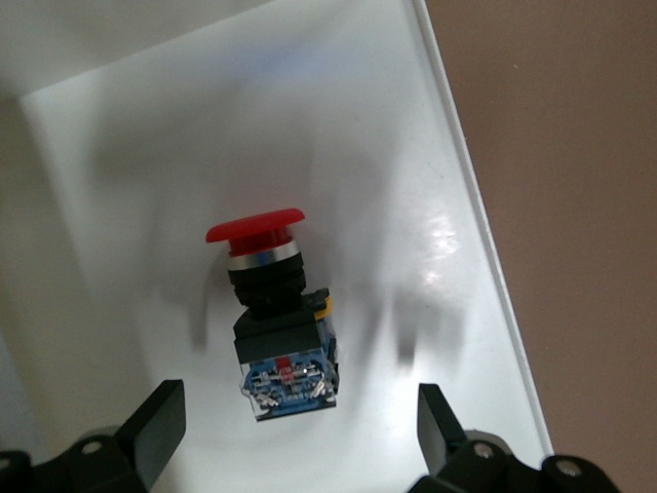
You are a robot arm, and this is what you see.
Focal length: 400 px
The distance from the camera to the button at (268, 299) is 6.3in.
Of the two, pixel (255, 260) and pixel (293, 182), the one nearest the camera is pixel (255, 260).
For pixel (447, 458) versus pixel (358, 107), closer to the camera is pixel (447, 458).
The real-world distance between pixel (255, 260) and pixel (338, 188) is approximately 2.1in.
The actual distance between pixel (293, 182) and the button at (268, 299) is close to 2.2in.
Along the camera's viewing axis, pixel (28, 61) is 6.7in out.
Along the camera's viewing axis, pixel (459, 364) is 7.5in out.
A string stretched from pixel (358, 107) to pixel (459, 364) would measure 5.1in.
